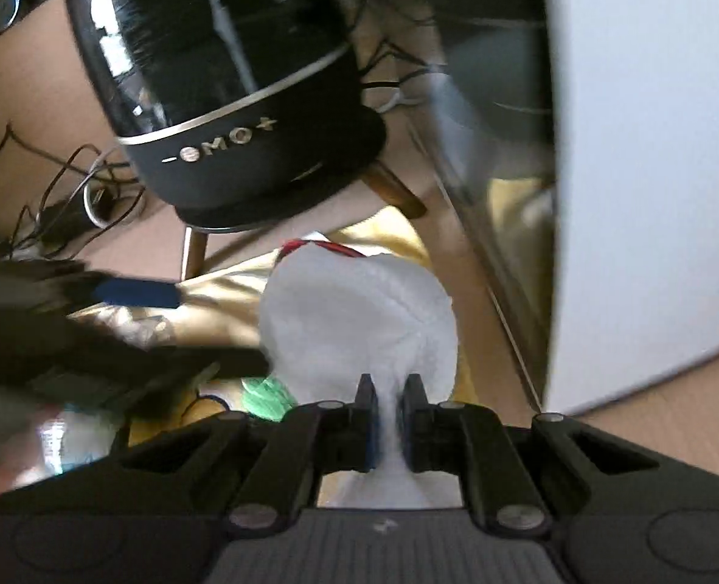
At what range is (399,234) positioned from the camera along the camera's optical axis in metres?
0.328

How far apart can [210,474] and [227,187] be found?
24.9 centimetres

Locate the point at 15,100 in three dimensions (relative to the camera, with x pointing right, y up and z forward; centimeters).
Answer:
(-44.3, 23.5, 41.2)

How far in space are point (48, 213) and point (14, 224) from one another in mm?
93

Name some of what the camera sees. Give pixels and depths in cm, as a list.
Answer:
- white box (690, 112): 8.6 cm
- white tissue (356, 319): 14.3 cm

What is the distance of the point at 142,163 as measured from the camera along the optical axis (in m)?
0.280

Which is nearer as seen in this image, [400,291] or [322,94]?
[400,291]

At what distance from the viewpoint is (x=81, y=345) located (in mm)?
129

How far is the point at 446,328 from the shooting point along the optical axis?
14.6 centimetres

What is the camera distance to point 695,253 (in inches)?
4.90

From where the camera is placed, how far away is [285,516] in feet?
0.182

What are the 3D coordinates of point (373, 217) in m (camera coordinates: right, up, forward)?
(0.011, 0.057, 0.346)

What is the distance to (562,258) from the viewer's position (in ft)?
0.390

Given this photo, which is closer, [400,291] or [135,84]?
[400,291]

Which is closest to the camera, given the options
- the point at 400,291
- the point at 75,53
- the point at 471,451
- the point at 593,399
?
the point at 471,451

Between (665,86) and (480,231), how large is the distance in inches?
7.29

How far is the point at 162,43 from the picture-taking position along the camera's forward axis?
23.4 cm

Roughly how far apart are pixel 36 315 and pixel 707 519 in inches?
8.11
